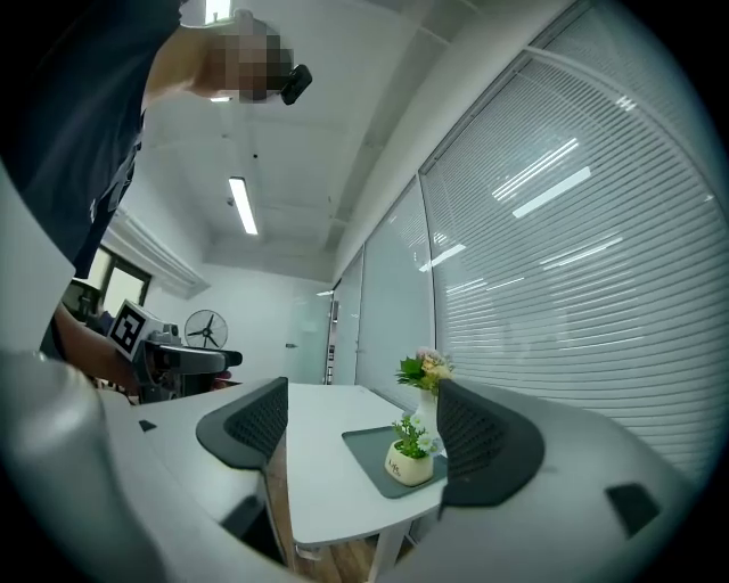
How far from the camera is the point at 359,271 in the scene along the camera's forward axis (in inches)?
80.37

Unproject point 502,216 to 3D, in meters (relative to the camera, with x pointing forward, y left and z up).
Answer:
(0.510, -0.502, 0.281)

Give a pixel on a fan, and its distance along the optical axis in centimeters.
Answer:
[207,331], 208.2 centimeters

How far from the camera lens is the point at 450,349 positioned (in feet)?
2.21

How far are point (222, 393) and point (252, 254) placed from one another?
3.83 m

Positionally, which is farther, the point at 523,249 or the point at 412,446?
the point at 523,249

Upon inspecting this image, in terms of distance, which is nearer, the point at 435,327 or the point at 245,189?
the point at 435,327

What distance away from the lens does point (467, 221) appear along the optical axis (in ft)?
2.22

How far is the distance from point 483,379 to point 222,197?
3.59m

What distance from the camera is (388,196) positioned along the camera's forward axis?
150.5 cm

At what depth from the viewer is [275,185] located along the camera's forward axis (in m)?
2.16

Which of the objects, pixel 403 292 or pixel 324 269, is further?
pixel 324 269

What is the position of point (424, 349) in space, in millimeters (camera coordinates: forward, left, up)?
(623, -221, -211)

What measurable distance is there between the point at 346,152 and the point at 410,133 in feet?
2.82

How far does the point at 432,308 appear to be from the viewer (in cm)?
80.4

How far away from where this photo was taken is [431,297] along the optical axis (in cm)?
82.6

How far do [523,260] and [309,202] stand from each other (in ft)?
9.43

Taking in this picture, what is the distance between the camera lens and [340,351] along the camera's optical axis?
2.23 m
